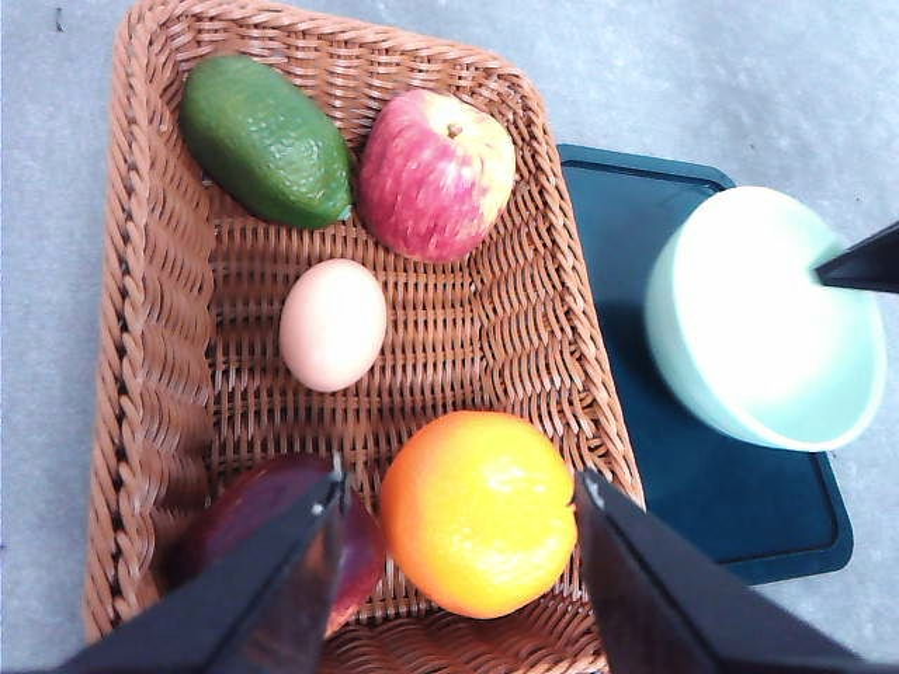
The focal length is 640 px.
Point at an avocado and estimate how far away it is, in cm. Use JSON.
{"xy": [257, 134], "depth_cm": 26.3}
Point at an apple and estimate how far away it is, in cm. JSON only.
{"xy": [438, 157], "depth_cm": 26.9}
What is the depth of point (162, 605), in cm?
8.1
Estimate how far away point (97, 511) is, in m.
0.191
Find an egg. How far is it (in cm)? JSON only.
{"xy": [335, 308], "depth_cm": 25.8}
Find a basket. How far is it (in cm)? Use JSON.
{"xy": [492, 330], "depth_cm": 32.3}
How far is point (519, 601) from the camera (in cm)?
23.1
